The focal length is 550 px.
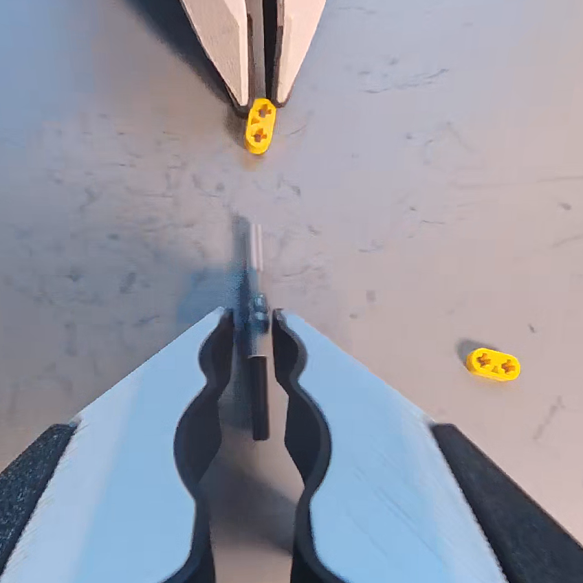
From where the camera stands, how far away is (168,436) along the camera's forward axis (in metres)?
0.088

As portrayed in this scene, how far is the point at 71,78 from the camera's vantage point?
167 mm

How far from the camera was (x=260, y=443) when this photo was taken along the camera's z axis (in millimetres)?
147

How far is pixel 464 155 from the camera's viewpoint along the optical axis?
0.628 feet

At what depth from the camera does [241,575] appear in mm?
136

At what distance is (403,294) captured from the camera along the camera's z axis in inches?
6.75

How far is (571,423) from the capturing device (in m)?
0.172

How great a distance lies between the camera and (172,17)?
0.180m

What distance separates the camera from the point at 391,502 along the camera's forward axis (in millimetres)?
78
